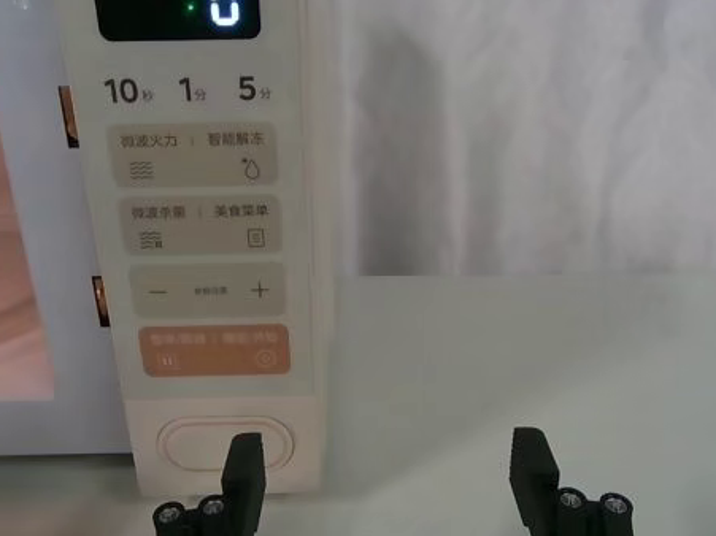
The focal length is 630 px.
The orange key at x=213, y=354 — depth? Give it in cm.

24.9cm

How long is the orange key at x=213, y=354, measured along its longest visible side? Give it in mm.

59mm

